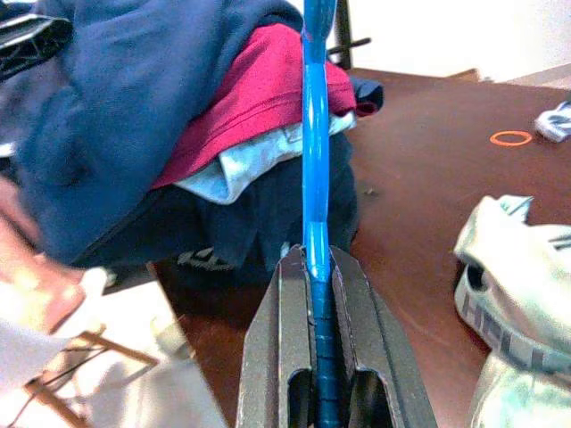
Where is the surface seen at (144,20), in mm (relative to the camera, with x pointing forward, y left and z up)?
(241, 95, 127)

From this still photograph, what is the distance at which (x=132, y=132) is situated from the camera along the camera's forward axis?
0.760ft

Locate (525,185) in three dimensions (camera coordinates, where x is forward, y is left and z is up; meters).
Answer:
(0.374, -0.247, 0.026)

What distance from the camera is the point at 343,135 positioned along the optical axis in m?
0.321

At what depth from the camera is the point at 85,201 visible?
24.8 centimetres

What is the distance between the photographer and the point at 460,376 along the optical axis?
22.1 cm

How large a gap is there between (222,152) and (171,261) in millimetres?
173

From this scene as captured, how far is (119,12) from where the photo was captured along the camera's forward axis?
25.5 cm

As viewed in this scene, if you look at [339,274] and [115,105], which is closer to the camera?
[339,274]

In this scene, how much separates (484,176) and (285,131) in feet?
0.864

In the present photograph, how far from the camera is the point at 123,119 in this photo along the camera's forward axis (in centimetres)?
23.1

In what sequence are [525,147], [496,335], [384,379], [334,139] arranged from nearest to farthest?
[384,379] < [496,335] < [334,139] < [525,147]

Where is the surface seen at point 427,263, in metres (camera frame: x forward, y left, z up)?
(0.304, -0.119, -0.045)

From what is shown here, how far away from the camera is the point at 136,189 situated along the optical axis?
0.242 metres

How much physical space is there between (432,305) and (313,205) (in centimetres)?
21.0

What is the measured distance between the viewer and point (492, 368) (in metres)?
0.217

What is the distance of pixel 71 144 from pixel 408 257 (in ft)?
0.886

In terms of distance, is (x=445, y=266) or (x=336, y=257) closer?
(x=336, y=257)

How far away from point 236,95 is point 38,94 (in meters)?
0.131

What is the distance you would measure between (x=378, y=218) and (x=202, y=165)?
201 millimetres

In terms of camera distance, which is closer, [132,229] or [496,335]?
[496,335]

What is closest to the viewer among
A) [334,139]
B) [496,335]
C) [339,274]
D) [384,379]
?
[384,379]

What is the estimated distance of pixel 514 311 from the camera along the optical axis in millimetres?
208
